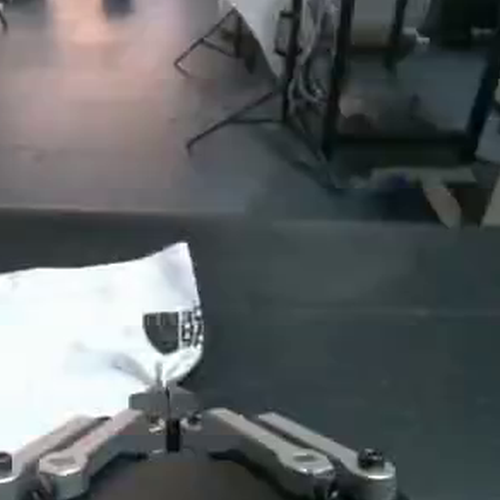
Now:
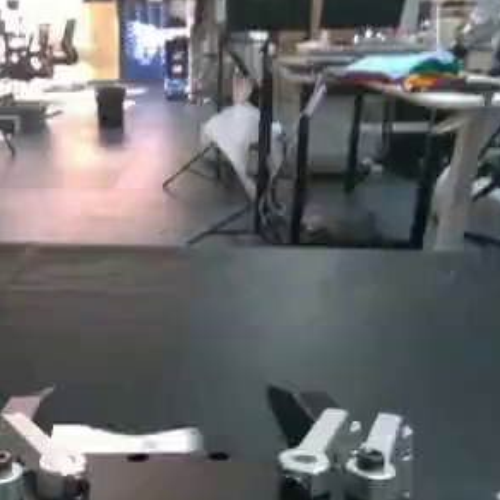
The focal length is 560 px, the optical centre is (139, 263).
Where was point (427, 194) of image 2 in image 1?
[492, 74]
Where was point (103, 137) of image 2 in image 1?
[107, 5]
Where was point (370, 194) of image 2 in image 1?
[414, 72]
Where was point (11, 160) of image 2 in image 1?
[2, 33]
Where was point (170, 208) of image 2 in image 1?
[182, 91]
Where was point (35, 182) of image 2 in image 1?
[29, 60]
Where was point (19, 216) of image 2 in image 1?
[11, 103]
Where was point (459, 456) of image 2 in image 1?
out of view
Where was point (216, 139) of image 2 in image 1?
[237, 6]
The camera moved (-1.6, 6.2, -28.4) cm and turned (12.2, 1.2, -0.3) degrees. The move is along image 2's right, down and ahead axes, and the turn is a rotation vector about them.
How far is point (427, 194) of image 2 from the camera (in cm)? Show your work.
In image 1: (492, 74)
Lens distortion: too large to triangulate
Depth by eye ≈ 227.0 cm
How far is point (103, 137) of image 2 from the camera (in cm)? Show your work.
In image 1: (107, 5)
Lens distortion: small
With the camera's turn undone = (107, 5) rotated by (-12.2, -1.2, 0.3) degrees = (99, 138)
Parallax in x = 99 − 103 = -4 px, too small to triangulate
Depth by eye ≈ 495.0 cm
